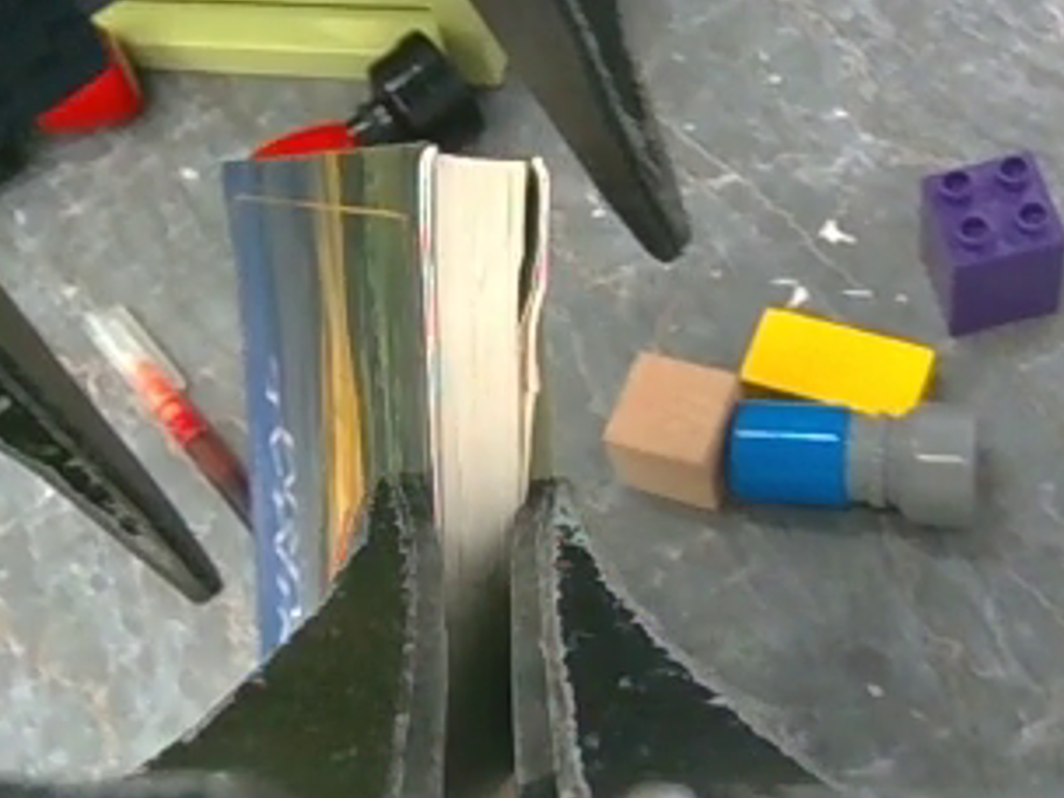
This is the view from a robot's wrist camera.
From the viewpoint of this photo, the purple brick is 16 in away.
